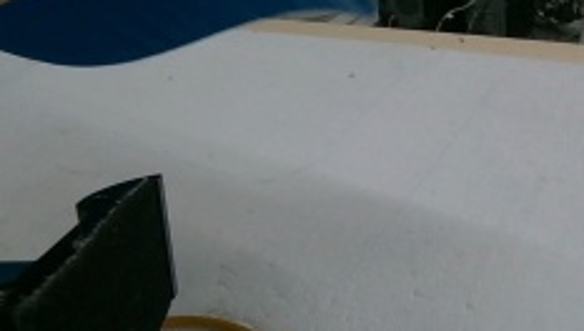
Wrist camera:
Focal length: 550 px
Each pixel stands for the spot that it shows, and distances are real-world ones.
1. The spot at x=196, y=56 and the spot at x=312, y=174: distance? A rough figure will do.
26 cm
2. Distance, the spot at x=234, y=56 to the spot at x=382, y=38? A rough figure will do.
14 cm
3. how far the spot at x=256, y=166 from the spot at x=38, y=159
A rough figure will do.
18 cm
